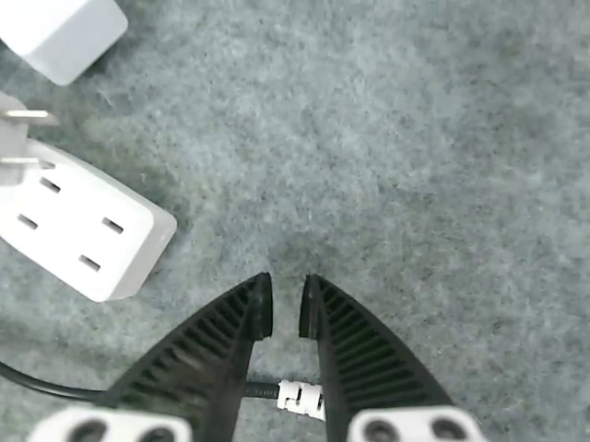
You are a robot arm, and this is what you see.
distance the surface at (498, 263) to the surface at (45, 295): 155 millimeters
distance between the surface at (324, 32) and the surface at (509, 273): 107 millimeters
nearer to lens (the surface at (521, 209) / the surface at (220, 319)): the surface at (220, 319)
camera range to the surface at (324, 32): 143 millimeters
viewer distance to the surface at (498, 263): 148 millimeters
